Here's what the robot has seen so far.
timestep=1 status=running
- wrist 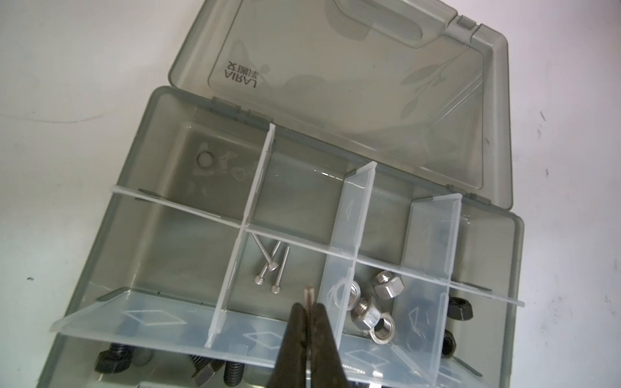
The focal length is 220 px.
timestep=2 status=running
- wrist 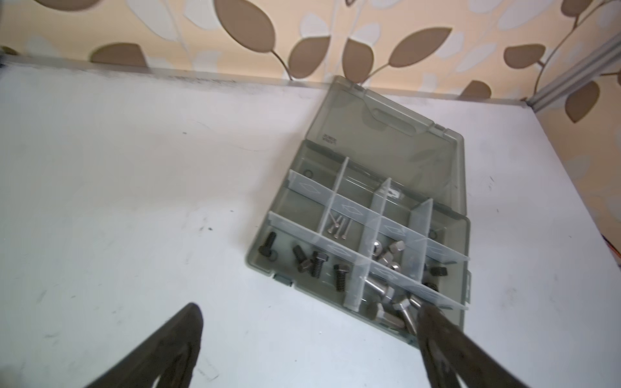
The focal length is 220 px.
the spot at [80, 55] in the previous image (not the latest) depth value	169 mm
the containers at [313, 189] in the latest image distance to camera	327 mm
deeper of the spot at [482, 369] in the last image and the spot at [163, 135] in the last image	The spot at [163, 135] in the last image
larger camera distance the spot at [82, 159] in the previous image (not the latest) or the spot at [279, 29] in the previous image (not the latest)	The spot at [279, 29] in the previous image (not the latest)
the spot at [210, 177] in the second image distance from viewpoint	344 mm
